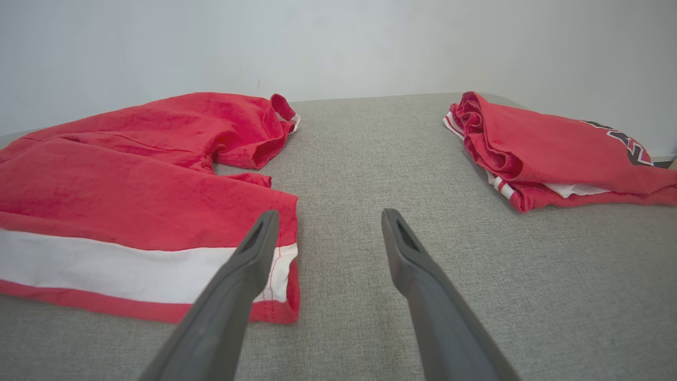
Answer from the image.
How far is the spot at column 359, row 342 from where the picture was taken? Use a full sentence.
=> Measured from the camera, the spot at column 359, row 342 is 0.152 m away.
Is the spot at column 400, row 174 or is the spot at column 408, row 93 the farther one from the camera? Use a full sentence.
=> Of the pair the spot at column 400, row 174 and the spot at column 408, row 93, the one farther out is the spot at column 408, row 93.
Work out how far the spot at column 544, row 102 is from the camera's viewpoint. Use a full sentence.
=> The z-distance from the camera to the spot at column 544, row 102 is 0.661 m.
Quick one: depth of the spot at column 118, row 252? Use a full sentence.
=> Along the camera's viewing axis, the spot at column 118, row 252 is 0.175 m out.
I want to know how far the spot at column 225, row 232 is from the camera. Use a full sentence.
=> Measured from the camera, the spot at column 225, row 232 is 0.183 m away.
Range to the spot at column 203, row 243? Use a full sentence.
=> Looking through the camera, the spot at column 203, row 243 is about 0.182 m away.
